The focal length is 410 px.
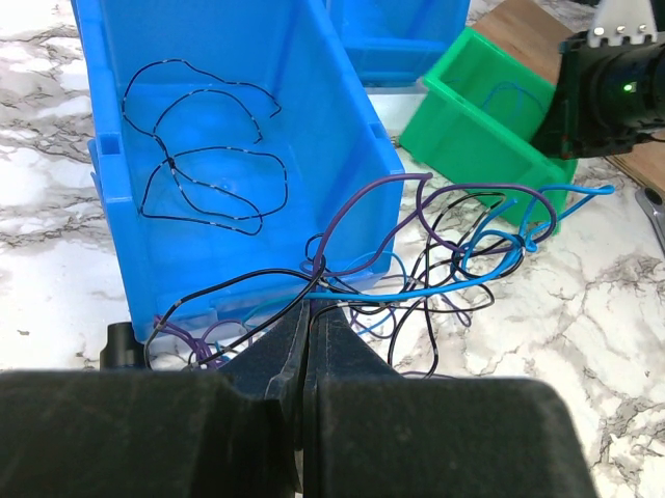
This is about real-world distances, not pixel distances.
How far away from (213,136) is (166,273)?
12.7 cm

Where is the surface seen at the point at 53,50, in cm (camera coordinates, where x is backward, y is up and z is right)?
(-33.0, 16.7, -23.1)

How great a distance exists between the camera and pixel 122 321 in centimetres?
25.1

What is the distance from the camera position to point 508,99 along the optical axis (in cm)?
43.1

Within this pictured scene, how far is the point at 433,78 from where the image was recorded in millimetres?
341

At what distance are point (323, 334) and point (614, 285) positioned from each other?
41.9 centimetres

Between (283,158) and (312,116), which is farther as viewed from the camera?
(283,158)

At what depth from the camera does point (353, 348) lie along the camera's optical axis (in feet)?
0.303

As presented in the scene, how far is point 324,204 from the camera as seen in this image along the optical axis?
1.003 ft

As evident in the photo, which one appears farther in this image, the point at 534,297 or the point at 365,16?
the point at 365,16

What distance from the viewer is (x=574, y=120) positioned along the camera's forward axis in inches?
12.92

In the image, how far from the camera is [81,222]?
0.272m

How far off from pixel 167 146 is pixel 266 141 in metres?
0.080

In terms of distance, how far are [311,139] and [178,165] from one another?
10.4cm

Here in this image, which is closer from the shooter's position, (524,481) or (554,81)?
(524,481)

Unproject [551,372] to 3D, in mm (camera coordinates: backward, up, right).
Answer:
(-334, -99, 179)

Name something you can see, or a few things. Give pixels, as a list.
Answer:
- loose black cable (169, 164)

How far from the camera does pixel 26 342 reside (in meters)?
0.230
